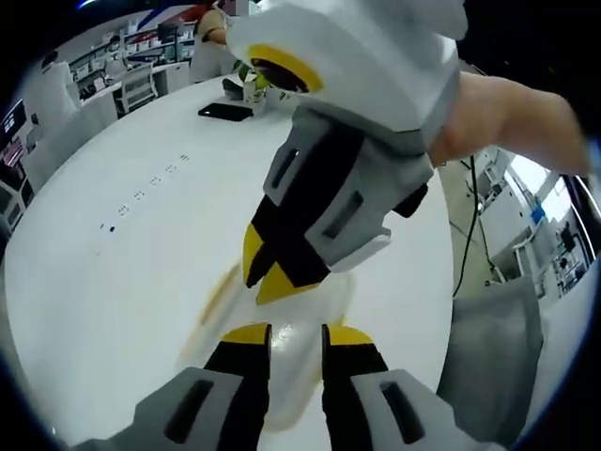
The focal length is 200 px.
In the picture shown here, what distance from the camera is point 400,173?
2.43 inches

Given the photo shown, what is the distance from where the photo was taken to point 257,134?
1.432 feet

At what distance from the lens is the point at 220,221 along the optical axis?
278mm

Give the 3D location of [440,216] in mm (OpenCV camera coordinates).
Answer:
(354, -41, 396)

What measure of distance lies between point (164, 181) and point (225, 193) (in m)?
0.133

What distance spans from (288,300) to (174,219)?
209 mm

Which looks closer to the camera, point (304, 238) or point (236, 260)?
point (304, 238)

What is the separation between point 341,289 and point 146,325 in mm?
260

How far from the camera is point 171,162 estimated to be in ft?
1.106

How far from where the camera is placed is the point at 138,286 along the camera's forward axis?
195 mm

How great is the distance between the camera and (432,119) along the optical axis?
41 mm

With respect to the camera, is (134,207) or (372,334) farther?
(134,207)

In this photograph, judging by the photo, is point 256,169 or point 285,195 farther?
point 256,169

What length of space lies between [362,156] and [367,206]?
2.1 cm

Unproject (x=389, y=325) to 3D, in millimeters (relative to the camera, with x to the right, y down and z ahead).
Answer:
(126, 126, 230)

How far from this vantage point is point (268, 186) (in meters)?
0.122

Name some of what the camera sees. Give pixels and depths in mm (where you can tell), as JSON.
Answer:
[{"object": "dark phone", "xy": [225, 112], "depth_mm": 483}, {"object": "latch", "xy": [214, 299], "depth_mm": 214}, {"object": "white table", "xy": [122, 272]}, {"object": "clear plastic food container", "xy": [300, 319]}]

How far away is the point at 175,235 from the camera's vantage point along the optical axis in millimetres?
250
